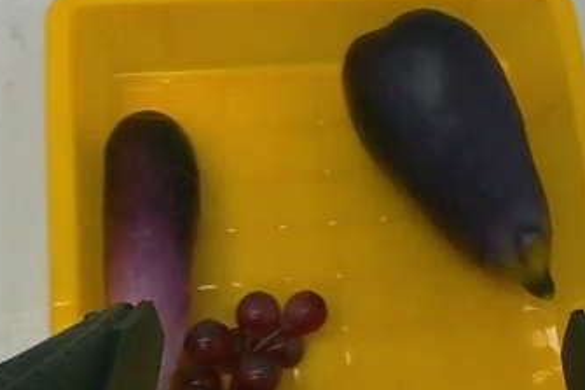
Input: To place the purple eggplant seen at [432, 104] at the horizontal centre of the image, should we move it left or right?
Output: Left.
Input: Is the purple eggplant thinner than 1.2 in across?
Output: No.
